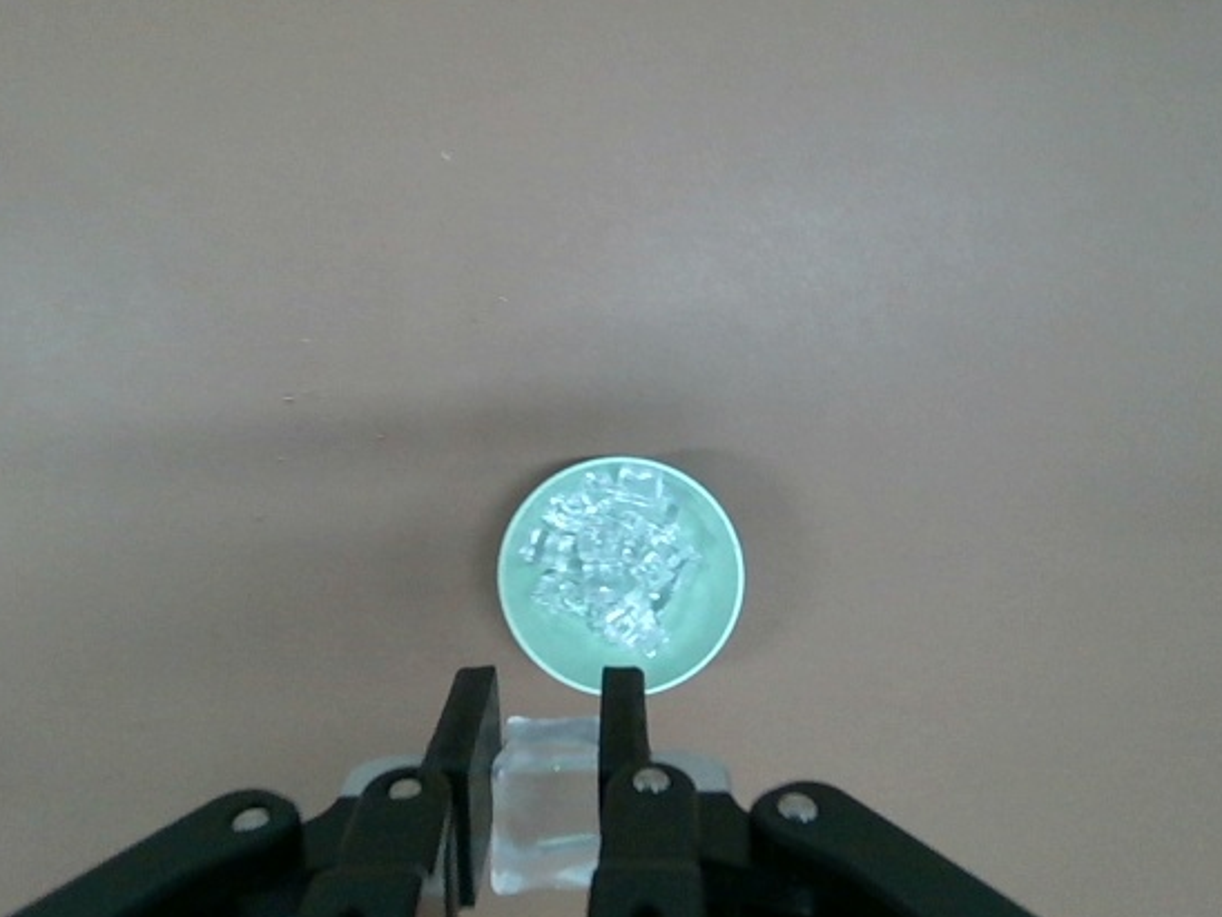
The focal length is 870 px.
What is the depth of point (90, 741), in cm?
54.7
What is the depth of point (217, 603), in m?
0.537
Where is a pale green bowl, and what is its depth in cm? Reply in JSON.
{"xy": [701, 619], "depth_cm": 49.4}
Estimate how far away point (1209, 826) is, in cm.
52.7
